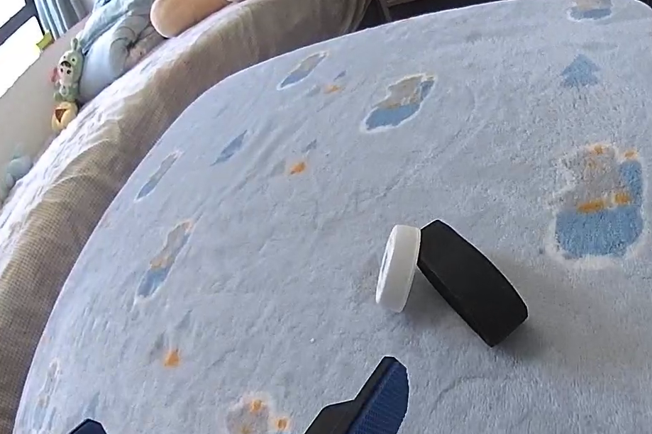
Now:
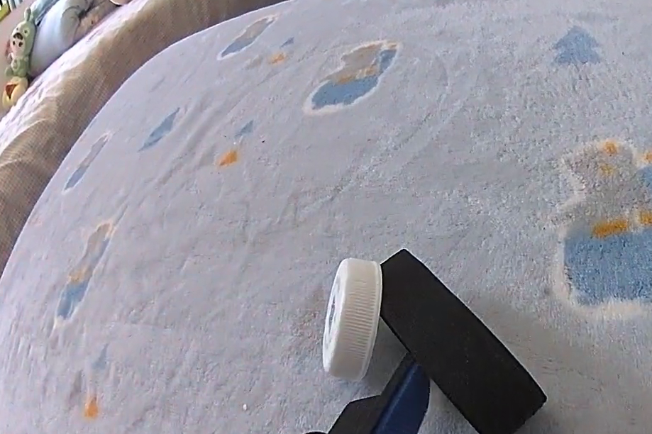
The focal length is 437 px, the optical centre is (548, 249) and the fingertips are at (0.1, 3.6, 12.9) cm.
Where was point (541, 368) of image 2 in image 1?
[533, 302]
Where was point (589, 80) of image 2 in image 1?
[587, 98]
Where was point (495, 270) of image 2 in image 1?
[504, 238]
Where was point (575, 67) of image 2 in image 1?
[577, 89]
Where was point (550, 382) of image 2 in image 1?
[539, 311]
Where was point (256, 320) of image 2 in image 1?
[324, 280]
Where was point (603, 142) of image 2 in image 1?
[592, 145]
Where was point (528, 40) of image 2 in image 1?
[540, 68]
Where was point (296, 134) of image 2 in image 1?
[354, 148]
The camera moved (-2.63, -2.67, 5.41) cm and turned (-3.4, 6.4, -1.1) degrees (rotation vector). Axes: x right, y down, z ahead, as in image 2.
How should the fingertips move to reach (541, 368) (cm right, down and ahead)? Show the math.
In image 1: (533, 302)
Lens distortion: small
With the camera's turn undone = (533, 302) rotated by (3.4, -6.4, 1.1) degrees = (483, 275)
Parallax in y = 275 − 368 = -93 px
Pixels from centre = 275 − 249 = 26 px
Depth = (focal length × move down − pixels from centre × move ahead) / parallax = (437 × (-2.67) − 26 × 5.41) / (-93) = (-1166.79 − 140.66) / (-93) = -1307.45 / (-93) = 14.1 cm
Right of the camera = (x − centre x) × depth / focal length = (541 − 548) × 14.1 / 437 = -0.2 cm
Down from the camera = (y − centre y) × depth / focal length = (368 − 249) × 14.1 / 437 = 3.8 cm
Offset = (right, down, depth) − fingertips = (-0.2, 3.8, 14.1) − (0.1, 3.6, 12.9) = (-0.3, 0.2, 1.2) cm
Between the fingers? maybe
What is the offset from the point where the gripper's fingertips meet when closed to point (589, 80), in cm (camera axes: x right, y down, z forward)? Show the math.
In image 1: (587, 98)
Lens distortion: small
With the camera's turn undone = (587, 98) rotated by (3.4, -6.4, 1.1) degrees = (542, 69)
Parallax in x = 542 − 589 = -47 px
Pixels from centre = 542 − 548 = -6 px
Depth = (focal length × move right − pixels from centre × move ahead) / parallax = (437 × (-2.63) − (-6) × 5.41) / (-47) = (-1149.31 − (-32.46)) / (-47) = -1116.85 / (-47) = 23.8 cm
Right of the camera ≈ 2.3 cm
Down from the camera ≈ -9.8 cm
Offset = (right, down, depth) − fingertips = (2.3, -9.8, 23.8) − (0.1, 3.6, 12.9) = (2.2, -13.4, 10.9) cm
Between the fingers? no
